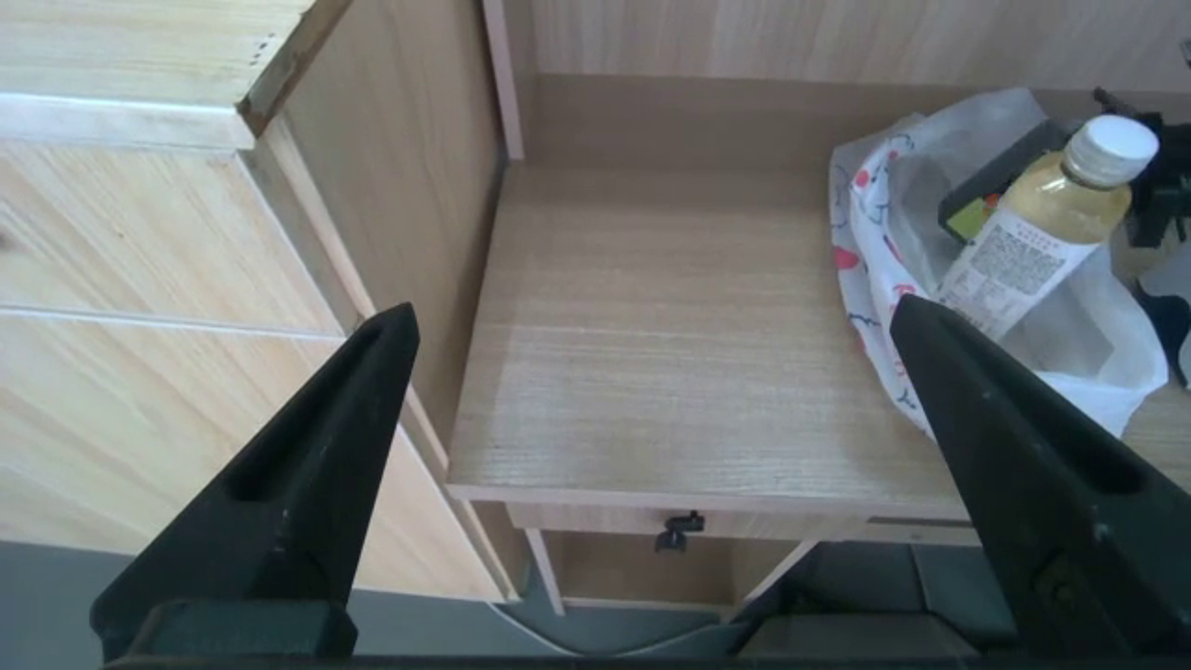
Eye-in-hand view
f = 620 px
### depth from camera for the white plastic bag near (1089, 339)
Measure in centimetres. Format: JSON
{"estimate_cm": 42.5}

